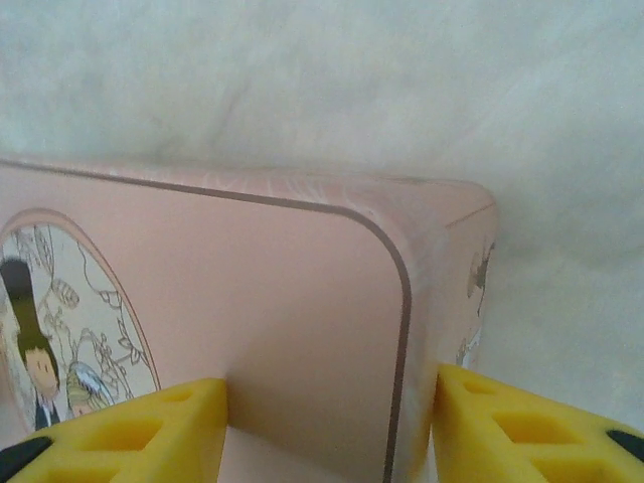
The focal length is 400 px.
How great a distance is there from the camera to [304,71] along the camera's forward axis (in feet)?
0.537

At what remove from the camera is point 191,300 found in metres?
0.095

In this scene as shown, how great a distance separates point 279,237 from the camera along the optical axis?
0.077m

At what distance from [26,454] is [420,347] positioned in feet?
0.212

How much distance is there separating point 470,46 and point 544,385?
116 mm

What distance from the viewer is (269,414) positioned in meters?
0.087

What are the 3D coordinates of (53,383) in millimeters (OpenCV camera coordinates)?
(-99, 53, 147)

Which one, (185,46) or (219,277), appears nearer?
(219,277)

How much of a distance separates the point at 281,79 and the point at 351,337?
133mm

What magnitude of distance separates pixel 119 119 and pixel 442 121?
0.638ft

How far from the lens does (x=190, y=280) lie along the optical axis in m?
0.094

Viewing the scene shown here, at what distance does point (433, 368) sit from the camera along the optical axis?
0.080 m

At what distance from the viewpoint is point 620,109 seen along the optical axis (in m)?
0.111

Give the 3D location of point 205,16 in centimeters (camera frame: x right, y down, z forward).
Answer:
(-5.3, -10.8, 18.7)

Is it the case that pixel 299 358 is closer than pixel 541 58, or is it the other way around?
pixel 299 358

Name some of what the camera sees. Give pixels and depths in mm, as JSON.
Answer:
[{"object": "tin", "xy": [252, 281], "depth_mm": 83}]

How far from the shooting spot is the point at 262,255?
80 millimetres

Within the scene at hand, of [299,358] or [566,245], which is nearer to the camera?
[299,358]
